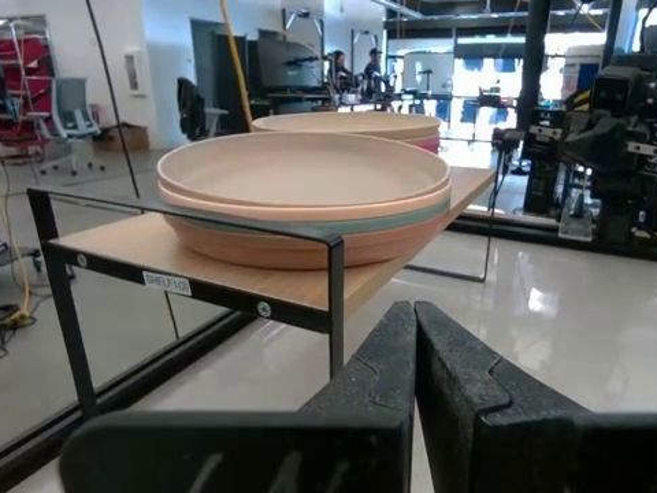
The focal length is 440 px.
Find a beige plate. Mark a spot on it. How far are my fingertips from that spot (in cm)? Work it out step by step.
Where the fingertips would meet: at (414, 328), depth ≈ 11.0 cm
Beige plate: at (285, 170), depth ≈ 33.2 cm
Ahead = object depth - fingertip depth = 33.2 - 11.0 = 22.2 cm
Right of the fingertips ≈ -7.6 cm
Down from the fingertips ≈ -7.9 cm
Distance = sqrt(ahead^2 + right^2 + down^2) = sqrt(22.2^2 + (-7.6)^2 + (-7.9)^2) = 24.8 cm
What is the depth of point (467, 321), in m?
0.48
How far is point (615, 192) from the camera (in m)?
0.67
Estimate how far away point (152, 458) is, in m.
0.04
